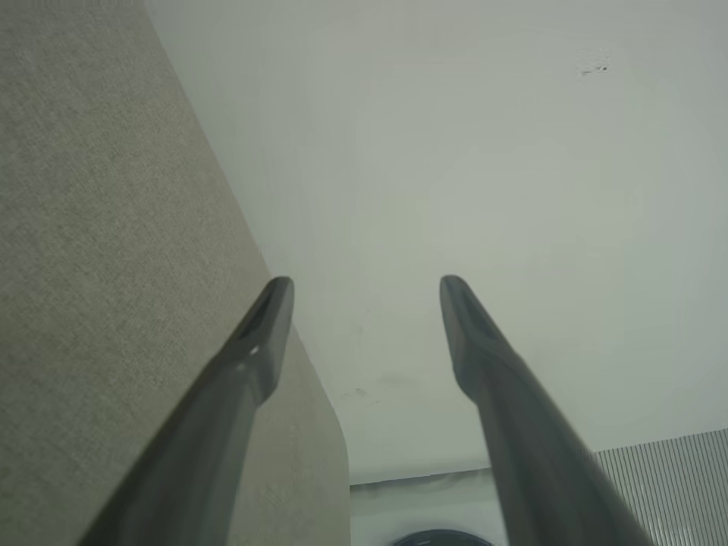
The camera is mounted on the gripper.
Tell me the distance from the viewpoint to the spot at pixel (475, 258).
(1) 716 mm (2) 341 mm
1
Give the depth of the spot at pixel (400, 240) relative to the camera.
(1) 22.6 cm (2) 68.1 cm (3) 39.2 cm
2
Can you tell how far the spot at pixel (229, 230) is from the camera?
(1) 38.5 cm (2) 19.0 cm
1
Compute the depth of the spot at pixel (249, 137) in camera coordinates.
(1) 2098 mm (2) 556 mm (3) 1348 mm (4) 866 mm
2
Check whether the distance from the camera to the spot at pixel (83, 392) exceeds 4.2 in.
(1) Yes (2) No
1
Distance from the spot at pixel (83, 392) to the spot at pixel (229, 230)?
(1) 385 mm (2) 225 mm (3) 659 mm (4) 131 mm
2
